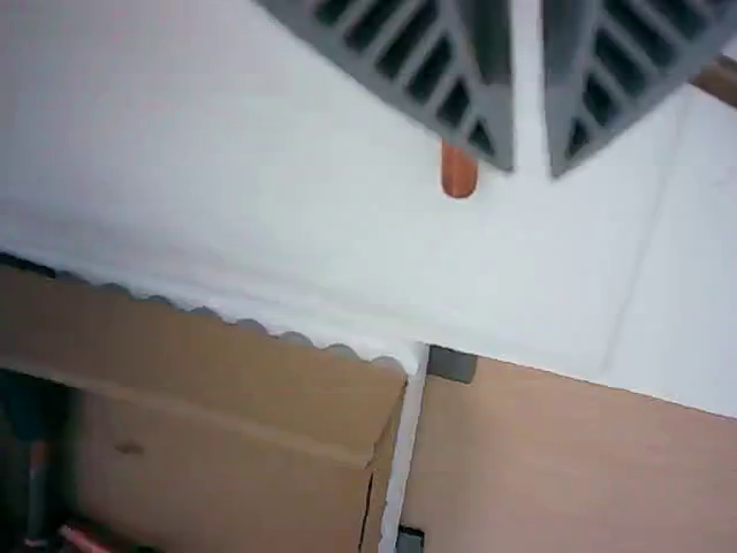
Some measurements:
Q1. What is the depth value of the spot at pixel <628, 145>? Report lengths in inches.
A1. 8.8 in.

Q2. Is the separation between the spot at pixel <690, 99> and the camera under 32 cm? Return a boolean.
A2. True

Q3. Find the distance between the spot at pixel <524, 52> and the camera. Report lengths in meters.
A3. 0.224 m.

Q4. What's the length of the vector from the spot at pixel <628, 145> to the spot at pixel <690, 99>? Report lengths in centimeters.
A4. 2.8 cm.

